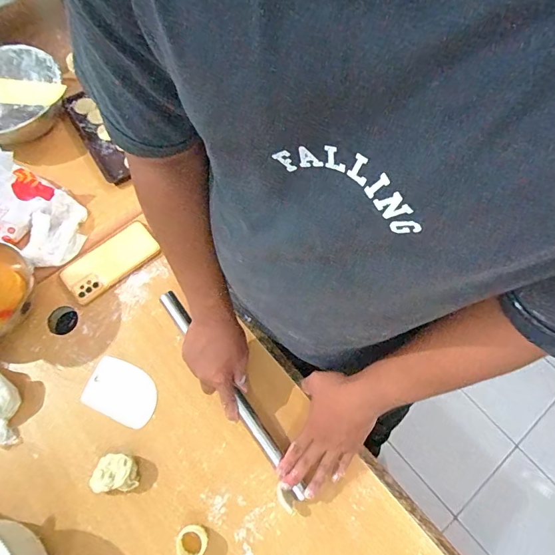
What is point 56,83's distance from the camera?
84.3 centimetres

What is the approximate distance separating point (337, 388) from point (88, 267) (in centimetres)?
46.7

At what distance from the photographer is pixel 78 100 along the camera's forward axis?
33.02 inches

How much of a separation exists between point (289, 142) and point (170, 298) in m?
0.436

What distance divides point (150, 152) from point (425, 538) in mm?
601

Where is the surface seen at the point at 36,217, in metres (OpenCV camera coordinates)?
(-0.423, -0.106, 0.720)

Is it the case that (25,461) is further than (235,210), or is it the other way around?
(25,461)

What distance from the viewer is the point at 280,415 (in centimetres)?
62.7

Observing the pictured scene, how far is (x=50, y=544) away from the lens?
0.565 meters

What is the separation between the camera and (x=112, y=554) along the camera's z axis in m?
0.562

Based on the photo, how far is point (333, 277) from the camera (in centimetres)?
31.5

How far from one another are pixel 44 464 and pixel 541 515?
1.363 metres

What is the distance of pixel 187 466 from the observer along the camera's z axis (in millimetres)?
601

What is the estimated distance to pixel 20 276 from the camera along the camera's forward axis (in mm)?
666

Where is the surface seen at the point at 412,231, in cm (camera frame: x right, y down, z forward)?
(7.6, -2.6, 23.0)

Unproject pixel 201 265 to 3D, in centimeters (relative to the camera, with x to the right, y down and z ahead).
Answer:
(-9.2, -1.5, 49.8)

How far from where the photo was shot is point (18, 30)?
2.966 feet

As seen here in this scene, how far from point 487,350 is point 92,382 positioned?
0.556 metres

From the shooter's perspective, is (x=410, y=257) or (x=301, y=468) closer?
(x=410, y=257)

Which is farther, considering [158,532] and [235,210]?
[158,532]

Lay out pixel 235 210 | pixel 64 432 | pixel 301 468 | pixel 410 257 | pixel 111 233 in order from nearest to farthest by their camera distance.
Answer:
1. pixel 410 257
2. pixel 235 210
3. pixel 301 468
4. pixel 64 432
5. pixel 111 233

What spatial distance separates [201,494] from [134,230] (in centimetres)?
44.4

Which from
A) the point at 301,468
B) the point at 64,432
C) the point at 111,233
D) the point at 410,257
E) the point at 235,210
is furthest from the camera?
the point at 111,233
